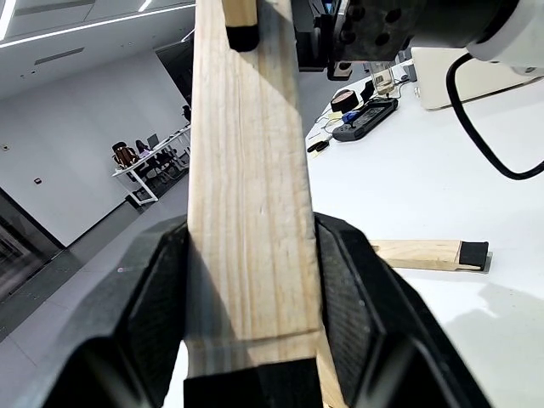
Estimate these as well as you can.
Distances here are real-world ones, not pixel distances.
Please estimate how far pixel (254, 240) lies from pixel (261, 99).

Estimated: 5.3 centimeters.

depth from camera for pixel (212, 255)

7.6 centimeters.

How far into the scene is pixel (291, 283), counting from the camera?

Somewhere near 7.5 centimeters.

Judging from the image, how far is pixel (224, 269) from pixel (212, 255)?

0.6 centimeters

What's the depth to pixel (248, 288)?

It's 7.4 centimeters away.

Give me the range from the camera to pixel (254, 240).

7.8 centimeters, roughly.

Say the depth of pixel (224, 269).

About 7.5 centimeters from the camera.

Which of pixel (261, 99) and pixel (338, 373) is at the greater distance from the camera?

I think pixel (261, 99).

